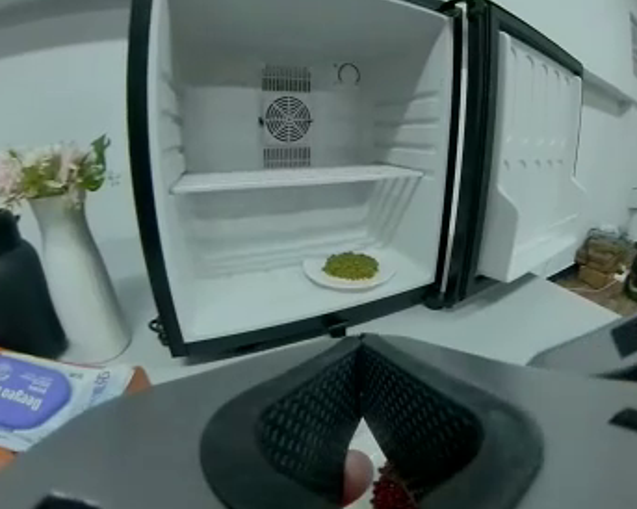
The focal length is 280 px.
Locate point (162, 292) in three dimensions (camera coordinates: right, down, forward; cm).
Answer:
(-17.5, 4.7, 30.6)

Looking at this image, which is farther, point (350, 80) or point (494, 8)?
point (350, 80)

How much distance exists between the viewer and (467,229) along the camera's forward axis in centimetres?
37.8

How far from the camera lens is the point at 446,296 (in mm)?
438

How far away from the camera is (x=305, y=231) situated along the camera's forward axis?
566 millimetres

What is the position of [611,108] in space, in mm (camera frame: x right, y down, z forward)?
(2140, -975, 1212)

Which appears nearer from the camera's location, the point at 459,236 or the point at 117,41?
the point at 459,236

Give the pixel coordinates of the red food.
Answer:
(390,506)

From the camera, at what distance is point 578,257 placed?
5.261ft

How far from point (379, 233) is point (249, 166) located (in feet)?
0.949

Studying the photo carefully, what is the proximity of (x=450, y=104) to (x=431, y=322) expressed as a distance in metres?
0.341

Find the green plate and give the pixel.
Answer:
(348, 268)

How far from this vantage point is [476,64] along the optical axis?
28.0 cm

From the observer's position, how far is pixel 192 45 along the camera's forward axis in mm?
353

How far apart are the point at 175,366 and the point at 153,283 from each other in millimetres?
142

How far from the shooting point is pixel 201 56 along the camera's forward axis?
378 millimetres

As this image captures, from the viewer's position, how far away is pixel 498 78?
28.8 cm

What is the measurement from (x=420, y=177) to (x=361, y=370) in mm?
383

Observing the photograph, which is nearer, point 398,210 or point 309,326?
point 309,326
